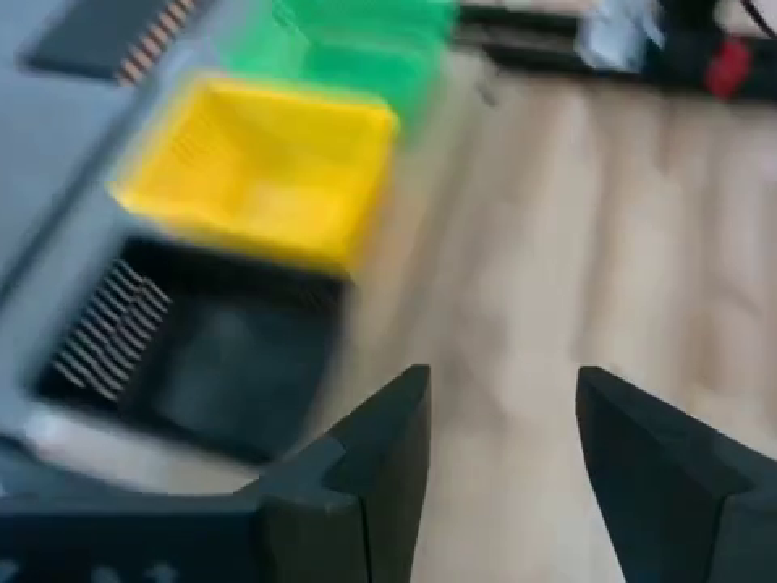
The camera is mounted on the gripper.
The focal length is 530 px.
In this image, how far are the gripper's fingertips from the yellow basket at x=256, y=175 (metres)? Use a full sentence. The yellow basket at x=256, y=175 is located 0.376 metres from the end effector's fingertips.
In this image, how far are the gripper's fingertips from the black basket at x=196, y=347 (metres)? Use a full sentence. The black basket at x=196, y=347 is located 0.307 metres from the end effector's fingertips.
In this image, how far are the gripper's fingertips from the green basket at x=350, y=46 (metres)? Use a full sentence. The green basket at x=350, y=46 is located 0.436 metres from the end effector's fingertips.
